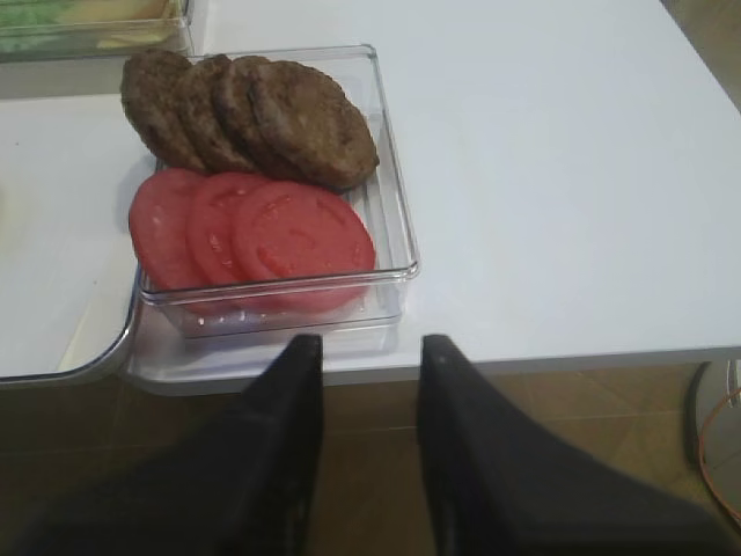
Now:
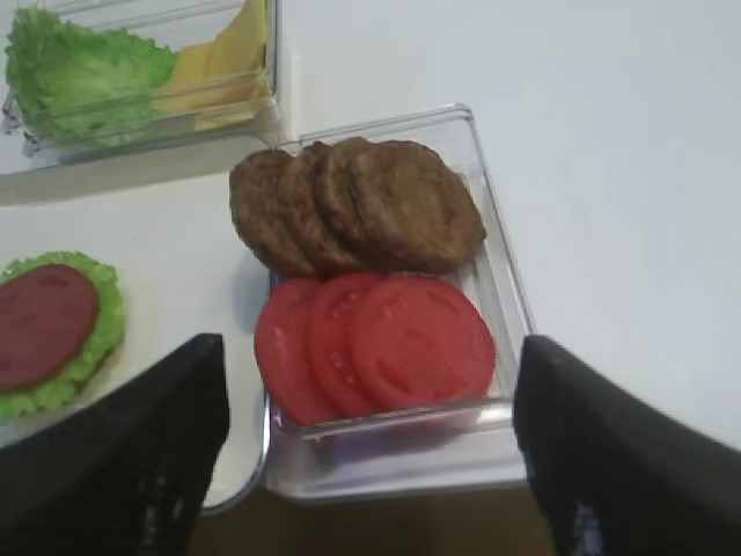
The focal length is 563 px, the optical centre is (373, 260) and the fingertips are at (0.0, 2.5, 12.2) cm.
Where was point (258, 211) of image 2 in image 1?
[150, 96]
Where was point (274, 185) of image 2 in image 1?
[171, 82]
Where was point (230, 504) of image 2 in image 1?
[83, 376]
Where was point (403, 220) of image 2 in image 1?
[299, 128]
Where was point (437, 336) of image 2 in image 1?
[321, 239]
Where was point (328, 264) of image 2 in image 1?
[218, 161]
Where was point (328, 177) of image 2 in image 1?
[227, 80]
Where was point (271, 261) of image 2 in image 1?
[159, 148]
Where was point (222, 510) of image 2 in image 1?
[73, 380]
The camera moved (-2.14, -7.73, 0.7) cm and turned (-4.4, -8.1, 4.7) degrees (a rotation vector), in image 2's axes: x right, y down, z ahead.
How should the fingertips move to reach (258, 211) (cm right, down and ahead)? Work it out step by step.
In image 1: (150, 96)
Lens distortion: small
Without the rotation = (150, 96) rotated by (4.4, 8.1, -4.7) degrees = (220, 72)
Disparity in y = 72 - 211 = -139 px
Pixels from centre = 72 - 260 = -188 px
Depth = (focal length * move down - pixels from centre * move ahead) / disparity = (563 * (-7.73) - (-188) * 0.7) / (-139) = (-4351.99 - (-131.6)) / (-139) = -4220.39 / (-139) = 30.4 cm
Right of the camera = (x - centre x) * depth / focal length = (258 - 373) * 30.4 / 563 = -6.2 cm
Down from the camera = (y - centre y) * depth / focal length = (211 - 260) * 30.4 / 563 = -2.6 cm
Offset = (right, down, depth) - fingertips = (-6.2, -2.6, 30.4) - (0.0, 2.5, 12.2) = (-6.2, -5.1, 18.2) cm
Between the fingers? no
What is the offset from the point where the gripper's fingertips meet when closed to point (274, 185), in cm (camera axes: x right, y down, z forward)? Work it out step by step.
In image 1: (171, 82)
Lens distortion: small
Without the rotation = (171, 82) rotated by (4.4, 8.1, -4.7) degrees = (238, 56)
Disparity in y = 56 - 185 = -129 px
Pixels from centre = 56 - 260 = -204 px
Depth = (focal length * move down - pixels from centre * move ahead) / disparity = (563 * (-7.73) - (-204) * 0.7) / (-129) = (-4351.99 - (-142.8)) / (-129) = -4209.19 / (-129) = 32.6 cm
Right of the camera = (x - centre x) * depth / focal length = (274 - 373) * 32.6 / 563 = -5.7 cm
Down from the camera = (y - centre y) * depth / focal length = (185 - 260) * 32.6 / 563 = -4.3 cm
Offset = (right, down, depth) - fingertips = (-5.7, -4.3, 32.6) - (0.0, 2.5, 12.2) = (-5.7, -6.8, 20.4) cm
Between the fingers? no
